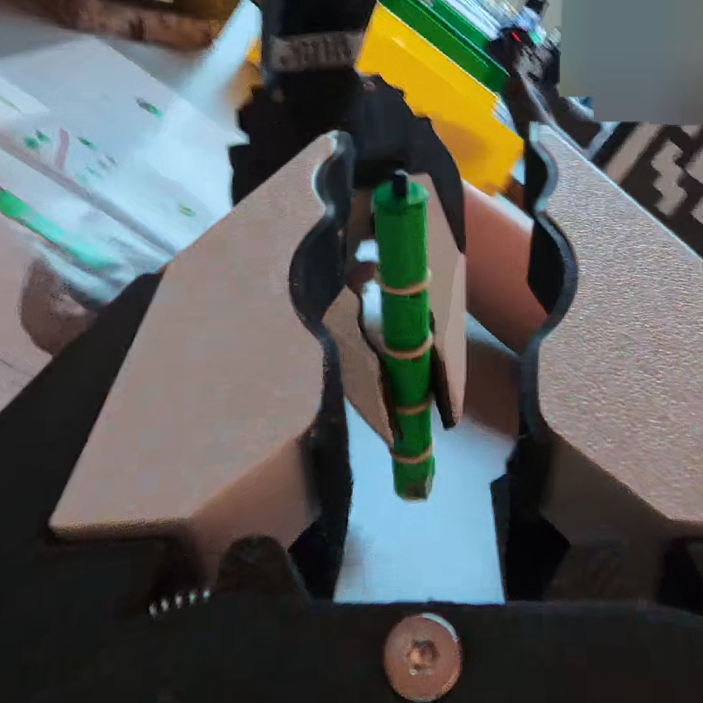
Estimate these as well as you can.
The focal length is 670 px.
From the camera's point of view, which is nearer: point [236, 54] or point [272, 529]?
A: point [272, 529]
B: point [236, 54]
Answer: A
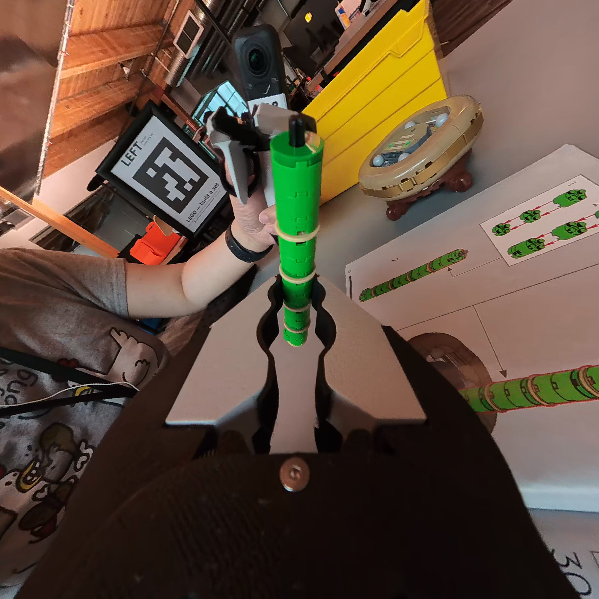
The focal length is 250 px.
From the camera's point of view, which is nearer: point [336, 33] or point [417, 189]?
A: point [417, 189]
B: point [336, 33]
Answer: A
